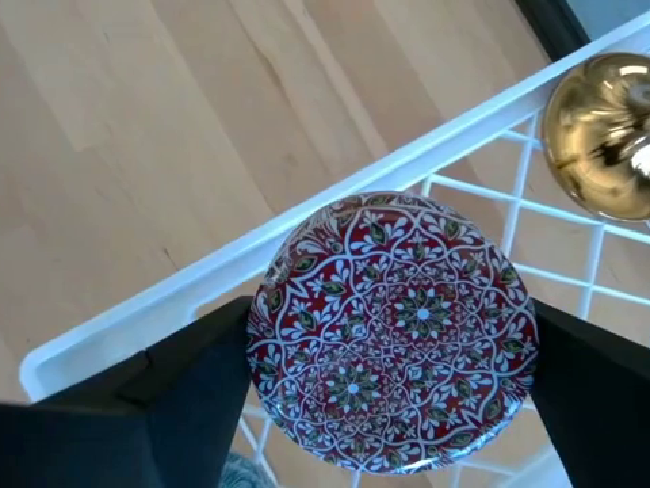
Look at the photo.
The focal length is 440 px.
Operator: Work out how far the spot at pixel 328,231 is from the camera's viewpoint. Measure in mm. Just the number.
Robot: 88
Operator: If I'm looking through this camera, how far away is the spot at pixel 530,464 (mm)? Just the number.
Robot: 156
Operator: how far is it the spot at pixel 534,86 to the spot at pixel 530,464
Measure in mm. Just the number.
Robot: 139
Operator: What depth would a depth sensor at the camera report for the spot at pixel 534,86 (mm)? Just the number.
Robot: 157
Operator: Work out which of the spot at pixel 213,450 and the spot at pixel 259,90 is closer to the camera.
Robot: spot at pixel 213,450
